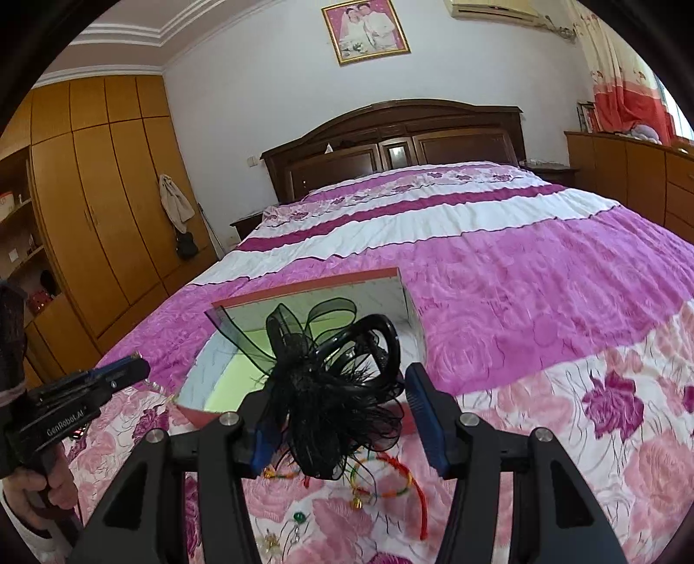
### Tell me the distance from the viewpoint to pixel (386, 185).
134.3 centimeters, roughly.

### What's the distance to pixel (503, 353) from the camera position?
Approximately 23.8 centimeters.

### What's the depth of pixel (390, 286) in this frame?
Roughly 30.2 centimeters from the viewpoint.

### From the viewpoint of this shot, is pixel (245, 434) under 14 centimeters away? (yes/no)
Yes.

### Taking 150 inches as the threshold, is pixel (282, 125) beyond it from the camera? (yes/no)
No.

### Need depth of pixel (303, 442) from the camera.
Pixel (303, 442) sits about 9.6 centimeters away.

